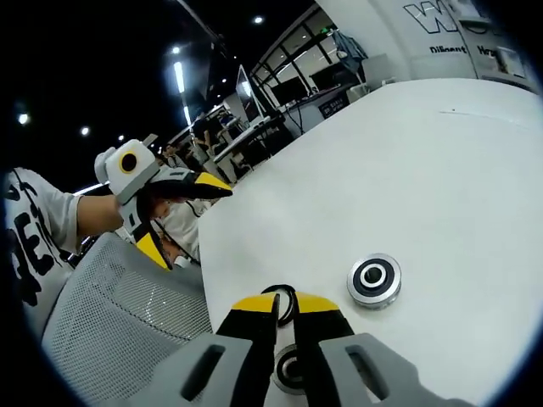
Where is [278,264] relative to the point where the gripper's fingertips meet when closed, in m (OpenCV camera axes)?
(-0.005, 0.002, 0.072)

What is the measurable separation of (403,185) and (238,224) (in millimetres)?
279

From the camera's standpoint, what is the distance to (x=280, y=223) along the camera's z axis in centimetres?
26.0

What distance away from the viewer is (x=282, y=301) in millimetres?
155

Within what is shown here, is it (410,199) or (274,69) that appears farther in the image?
(274,69)

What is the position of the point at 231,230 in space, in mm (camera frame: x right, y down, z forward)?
(-93, 42, 332)

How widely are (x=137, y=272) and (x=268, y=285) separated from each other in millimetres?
193

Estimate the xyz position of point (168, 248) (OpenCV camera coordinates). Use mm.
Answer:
(-650, 232, 886)

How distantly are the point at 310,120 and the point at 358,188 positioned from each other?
2015 mm

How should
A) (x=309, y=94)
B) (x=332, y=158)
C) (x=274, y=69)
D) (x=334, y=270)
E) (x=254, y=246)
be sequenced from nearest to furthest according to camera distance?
(x=334, y=270)
(x=254, y=246)
(x=332, y=158)
(x=309, y=94)
(x=274, y=69)

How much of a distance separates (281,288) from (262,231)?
0.369ft

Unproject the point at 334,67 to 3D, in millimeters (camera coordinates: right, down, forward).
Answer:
(902, -2322, 2185)

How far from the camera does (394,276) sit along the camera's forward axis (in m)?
0.099

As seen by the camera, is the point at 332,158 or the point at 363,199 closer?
the point at 363,199

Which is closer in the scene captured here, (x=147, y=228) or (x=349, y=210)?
(x=147, y=228)

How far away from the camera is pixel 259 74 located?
3582 millimetres

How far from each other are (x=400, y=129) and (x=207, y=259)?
1.477 ft

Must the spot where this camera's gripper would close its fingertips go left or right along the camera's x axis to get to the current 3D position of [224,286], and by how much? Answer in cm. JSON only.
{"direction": "left", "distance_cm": 7.8}

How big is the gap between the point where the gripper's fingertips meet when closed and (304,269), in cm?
5.1

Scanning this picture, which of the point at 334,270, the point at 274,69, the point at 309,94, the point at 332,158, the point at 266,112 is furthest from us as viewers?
the point at 274,69

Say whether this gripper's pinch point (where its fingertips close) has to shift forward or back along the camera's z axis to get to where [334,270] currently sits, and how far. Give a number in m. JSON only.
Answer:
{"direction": "forward", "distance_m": 0.026}

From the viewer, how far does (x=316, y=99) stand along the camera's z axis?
5.737 feet

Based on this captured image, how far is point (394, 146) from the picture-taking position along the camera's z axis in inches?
9.61

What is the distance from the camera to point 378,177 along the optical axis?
21.2 cm

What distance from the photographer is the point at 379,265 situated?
110mm

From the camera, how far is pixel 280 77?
3.437 metres

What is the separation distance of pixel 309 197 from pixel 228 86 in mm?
4821
